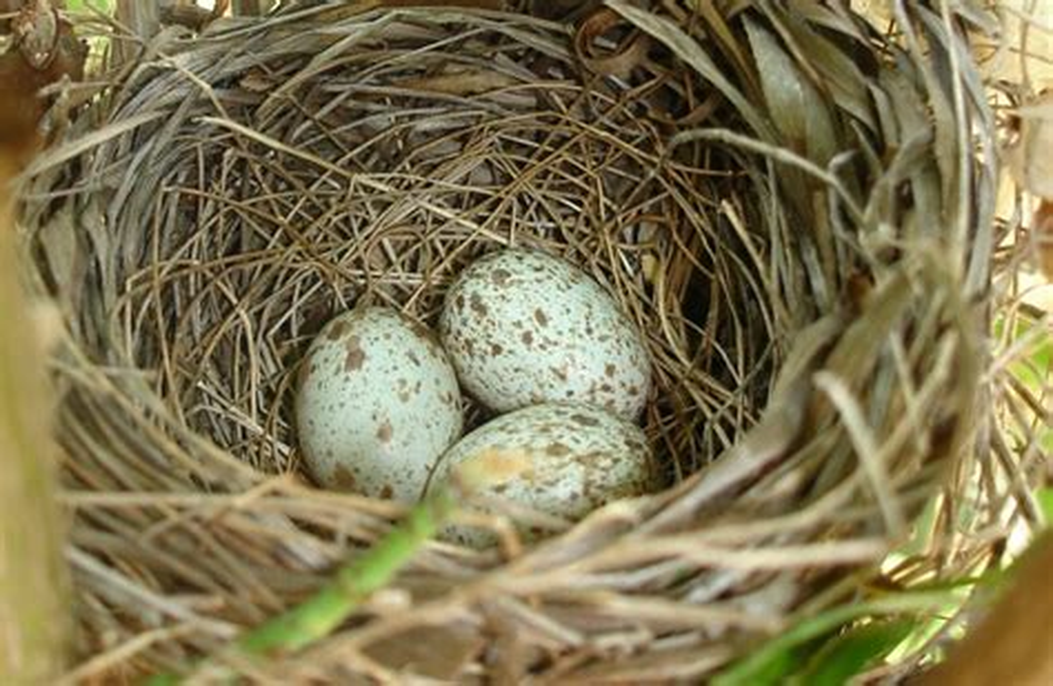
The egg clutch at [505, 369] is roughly 4.1 cm across.
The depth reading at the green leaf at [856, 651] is 21.2 cm.
